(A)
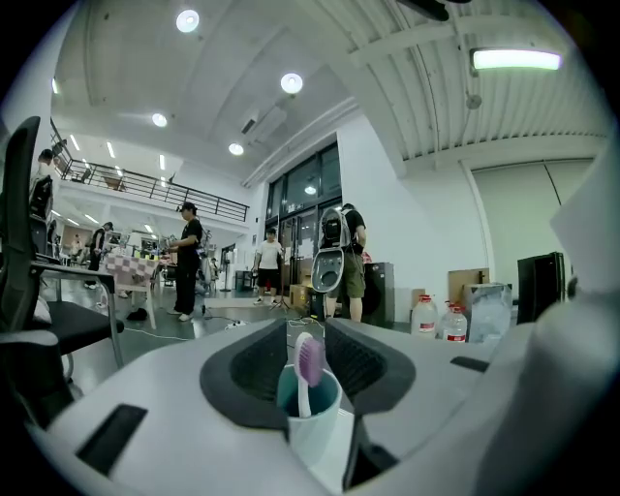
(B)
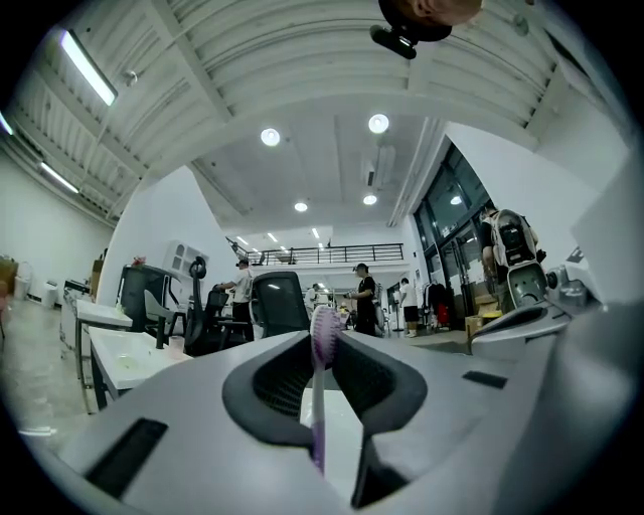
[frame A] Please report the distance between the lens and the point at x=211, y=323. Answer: 169 centimetres
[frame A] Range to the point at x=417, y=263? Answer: 205 centimetres
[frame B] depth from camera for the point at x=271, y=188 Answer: 591 centimetres
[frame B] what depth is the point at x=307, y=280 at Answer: 715 centimetres
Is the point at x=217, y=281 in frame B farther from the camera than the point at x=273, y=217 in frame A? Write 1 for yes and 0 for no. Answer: 0
